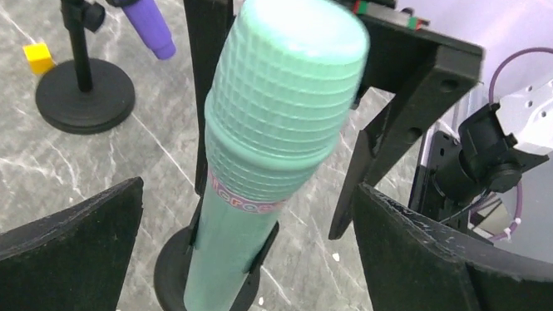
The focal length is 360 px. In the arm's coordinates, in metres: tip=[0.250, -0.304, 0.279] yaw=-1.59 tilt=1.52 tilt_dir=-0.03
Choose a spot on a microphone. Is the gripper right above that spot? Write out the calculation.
Microphone: pixel (144, 14)
Where the gripper would land: (247, 188)
Offset right in the image: about -0.092 m
Offset up in the image: about 0.237 m
Image right, in the arm's axes = (cos(yaw), sin(yaw)) = (cos(-1.59), sin(-1.59)) = (-0.019, -1.000)
Image up, in the arm's axes = (-sin(yaw), cos(yaw)) = (1.000, -0.019)
Move = offset right * image right + offset up * image up = -0.092 * (-0.019, -1.000) + 0.237 * (1.000, -0.019) = (0.239, 0.087) m
Goal = tip + move = (0.250, -0.304) + (0.239, 0.087) = (0.489, -0.217) m
Distance to move = sqrt(0.239^2 + 0.087^2) = 0.254 m
Lined up (within 0.02 m)? 0.254 >= 0.02, so no
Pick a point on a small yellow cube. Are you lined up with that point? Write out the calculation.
Small yellow cube: pixel (41, 62)
Where the gripper would land: (247, 188)
Offset right in the image: about -0.228 m
Offset up in the image: about 0.272 m
Image right, in the arm's axes = (cos(yaw), sin(yaw)) = (cos(-1.59), sin(-1.59)) = (-0.019, -1.000)
Image up, in the arm's axes = (-sin(yaw), cos(yaw)) = (1.000, -0.019)
Move = offset right * image right + offset up * image up = -0.228 * (-0.019, -1.000) + 0.272 * (1.000, -0.019) = (0.276, 0.223) m
Goal = tip + move = (0.250, -0.304) + (0.276, 0.223) = (0.526, -0.081) m
Distance to move = sqrt(0.276^2 + 0.223^2) = 0.355 m
Lined up (within 0.02 m)? 0.355 >= 0.02, so no
